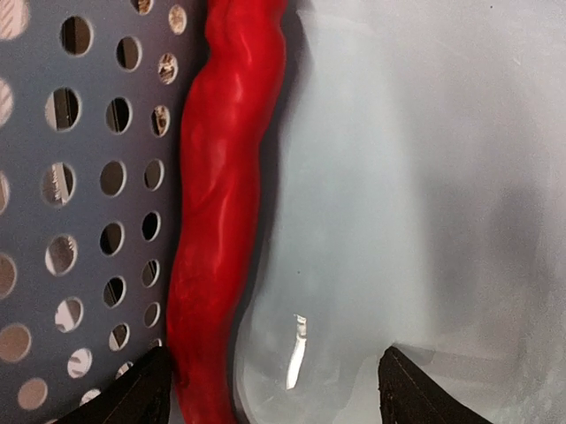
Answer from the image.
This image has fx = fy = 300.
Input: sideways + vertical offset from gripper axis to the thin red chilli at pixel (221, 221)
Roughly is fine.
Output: Left by 1 cm and up by 5 cm.
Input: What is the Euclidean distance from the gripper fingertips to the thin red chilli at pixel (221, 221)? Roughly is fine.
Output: About 5 cm.
